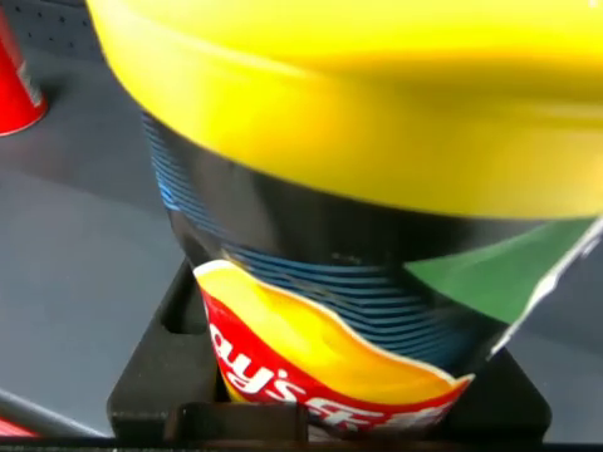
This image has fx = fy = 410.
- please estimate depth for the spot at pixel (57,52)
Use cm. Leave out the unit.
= 39.3
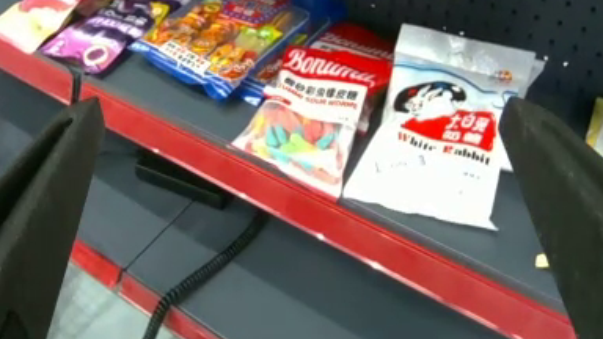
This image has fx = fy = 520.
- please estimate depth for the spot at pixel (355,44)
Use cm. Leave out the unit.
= 67.1
